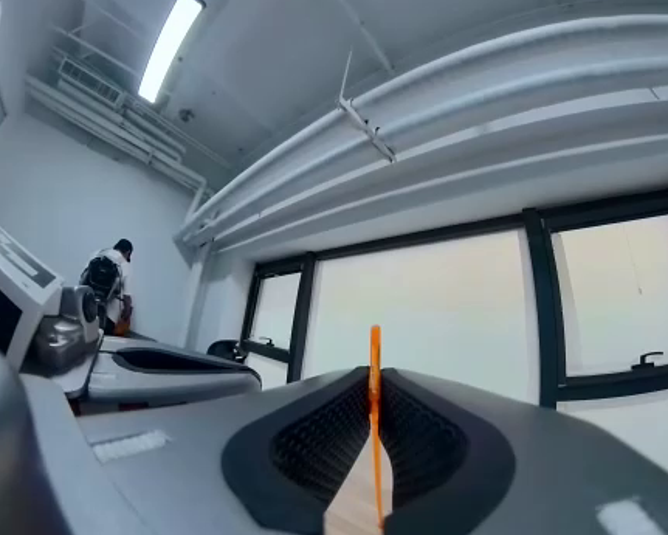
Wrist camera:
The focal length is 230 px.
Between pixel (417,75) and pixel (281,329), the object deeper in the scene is pixel (281,329).
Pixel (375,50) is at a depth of 1.27 m.
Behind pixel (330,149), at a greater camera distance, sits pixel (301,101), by 0.78 m.
